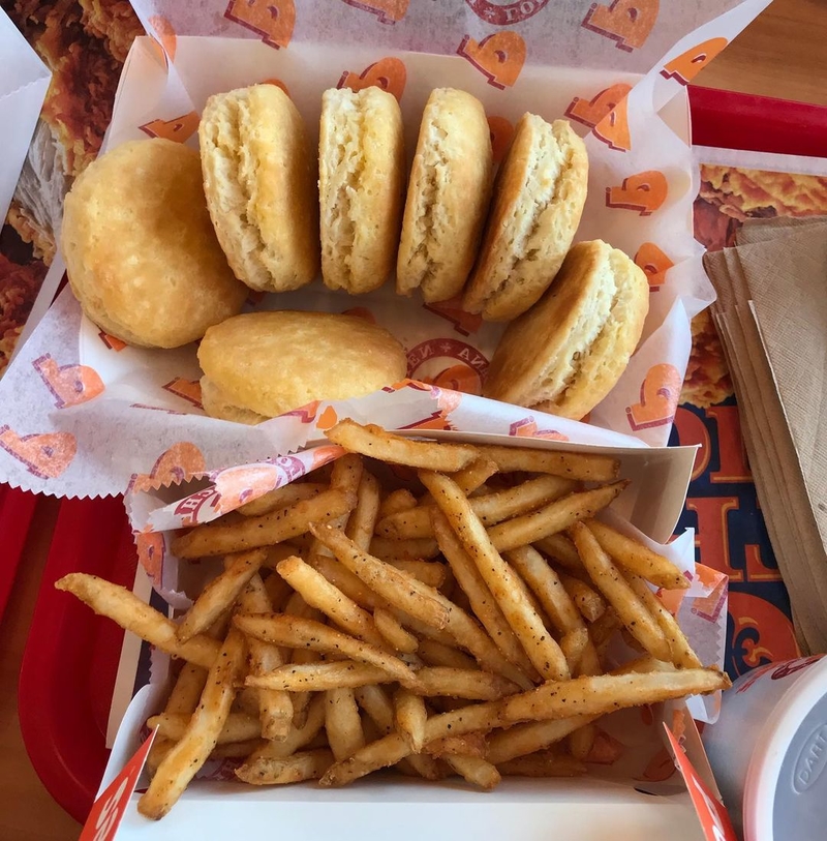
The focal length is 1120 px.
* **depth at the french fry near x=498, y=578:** 35.9 cm
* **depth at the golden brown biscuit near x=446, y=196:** 37.8 cm
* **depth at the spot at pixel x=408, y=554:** 38.6 cm
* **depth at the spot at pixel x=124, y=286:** 39.5 cm
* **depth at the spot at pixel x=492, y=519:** 38.0 cm
